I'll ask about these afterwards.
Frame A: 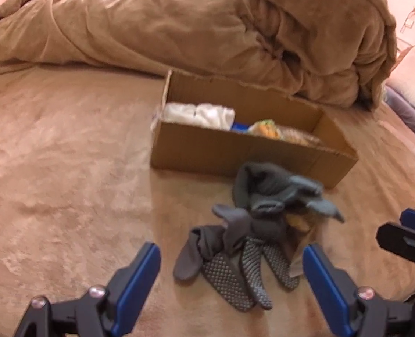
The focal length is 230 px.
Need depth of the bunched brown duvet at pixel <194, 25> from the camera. The distance from the camera to the bunched brown duvet at pixel <194, 25> is 0.359 m.
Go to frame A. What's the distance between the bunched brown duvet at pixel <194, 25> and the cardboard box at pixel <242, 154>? Measured in 3D, the distance from the bunched brown duvet at pixel <194, 25> to the cardboard box at pixel <242, 154> is 0.291 m.
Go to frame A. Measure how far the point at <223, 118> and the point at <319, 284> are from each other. Going straight from the point at <223, 118> to the point at <319, 284> covers 0.220 m.
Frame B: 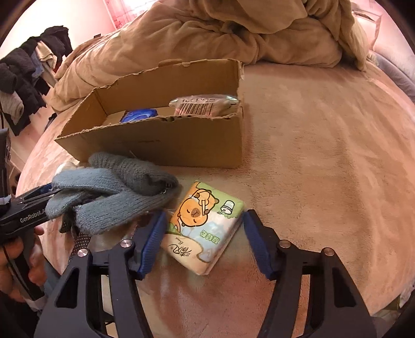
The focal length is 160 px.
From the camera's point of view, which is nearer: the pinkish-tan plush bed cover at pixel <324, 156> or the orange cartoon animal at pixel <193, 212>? Between the pinkish-tan plush bed cover at pixel <324, 156> and the orange cartoon animal at pixel <193, 212>, the one that comes first in depth is the orange cartoon animal.
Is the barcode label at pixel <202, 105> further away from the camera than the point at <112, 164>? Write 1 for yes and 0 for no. 1
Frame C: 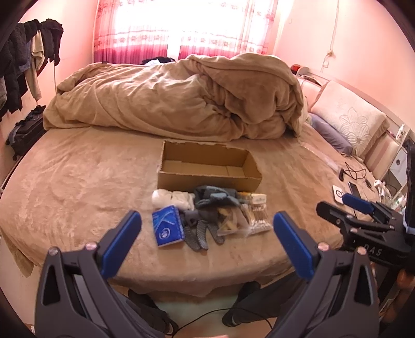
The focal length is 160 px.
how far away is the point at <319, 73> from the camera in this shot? In camera coordinates, the point at <319, 73> has a depth of 1.352 m.
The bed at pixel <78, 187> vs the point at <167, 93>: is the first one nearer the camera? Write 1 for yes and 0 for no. 1
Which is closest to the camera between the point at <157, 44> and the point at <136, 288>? Between the point at <136, 288> and the point at <157, 44>, the nearer to the camera turns out to be the point at <136, 288>.
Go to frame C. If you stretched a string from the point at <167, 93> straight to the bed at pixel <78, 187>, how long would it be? From the point at <167, 93> to the bed at pixel <78, 187> it is 0.414 m.
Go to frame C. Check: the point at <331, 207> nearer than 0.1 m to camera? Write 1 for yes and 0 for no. 0
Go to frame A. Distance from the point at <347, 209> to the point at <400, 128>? The direct distance between the point at <400, 128> and the point at <347, 209> works out to 0.792 m.
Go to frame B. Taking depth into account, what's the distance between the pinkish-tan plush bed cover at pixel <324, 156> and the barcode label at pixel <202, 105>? The barcode label at pixel <202, 105> lies at a distance from the pinkish-tan plush bed cover at pixel <324, 156> of about 0.143 m.
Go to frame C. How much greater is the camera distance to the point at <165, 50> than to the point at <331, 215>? The depth offset of the point at <165, 50> relative to the point at <331, 215> is 1.936 m.
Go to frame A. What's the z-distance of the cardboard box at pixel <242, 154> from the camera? The image puts the cardboard box at pixel <242, 154> at a depth of 0.229 m.
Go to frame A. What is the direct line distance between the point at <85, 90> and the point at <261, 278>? From the point at <85, 90> to the point at <261, 278> it is 0.395 m.
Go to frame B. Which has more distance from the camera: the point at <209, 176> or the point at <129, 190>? Measured from the camera, the farther of the point at <129, 190> and the point at <209, 176> is the point at <209, 176>.
